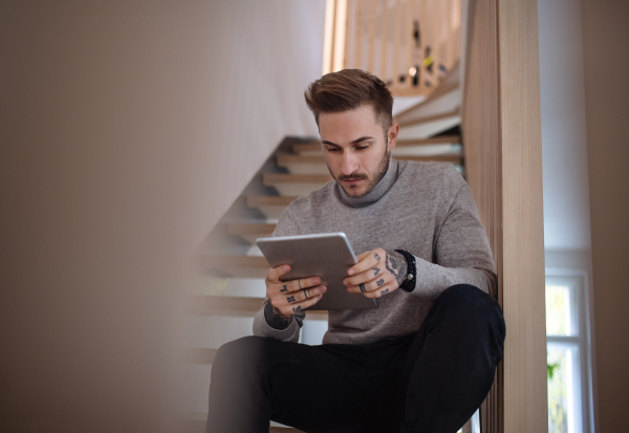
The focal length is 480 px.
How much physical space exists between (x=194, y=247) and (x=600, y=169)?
1.44 m

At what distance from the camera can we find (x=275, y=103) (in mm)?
3080

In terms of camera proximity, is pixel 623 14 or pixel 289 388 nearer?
pixel 289 388

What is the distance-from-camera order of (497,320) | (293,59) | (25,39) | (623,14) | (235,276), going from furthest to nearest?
(293,59) > (235,276) > (623,14) > (25,39) > (497,320)

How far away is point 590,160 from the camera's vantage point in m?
1.56

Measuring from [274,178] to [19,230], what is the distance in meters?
1.64

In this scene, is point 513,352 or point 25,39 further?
point 25,39

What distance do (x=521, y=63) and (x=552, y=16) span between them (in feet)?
2.48

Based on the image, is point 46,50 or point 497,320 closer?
point 497,320

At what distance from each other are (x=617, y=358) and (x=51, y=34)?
1.97 metres

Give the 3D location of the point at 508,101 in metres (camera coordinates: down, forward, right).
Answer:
(-0.25, 1.05, 0.43)

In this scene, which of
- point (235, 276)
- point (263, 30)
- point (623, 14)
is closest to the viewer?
point (623, 14)

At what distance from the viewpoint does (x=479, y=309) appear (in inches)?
33.5

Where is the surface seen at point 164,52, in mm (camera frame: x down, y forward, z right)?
(-562, 1639, -517)

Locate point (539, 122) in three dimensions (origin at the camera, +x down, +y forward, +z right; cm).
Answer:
(-20, 103, 49)

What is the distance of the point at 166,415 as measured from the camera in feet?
5.08

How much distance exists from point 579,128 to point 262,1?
1.87 meters

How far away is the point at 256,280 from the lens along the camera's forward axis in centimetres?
271

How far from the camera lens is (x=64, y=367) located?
4.07 ft

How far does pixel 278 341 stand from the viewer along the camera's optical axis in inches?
40.0

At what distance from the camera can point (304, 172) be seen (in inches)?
124

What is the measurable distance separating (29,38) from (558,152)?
1682 mm

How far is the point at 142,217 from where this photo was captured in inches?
57.6
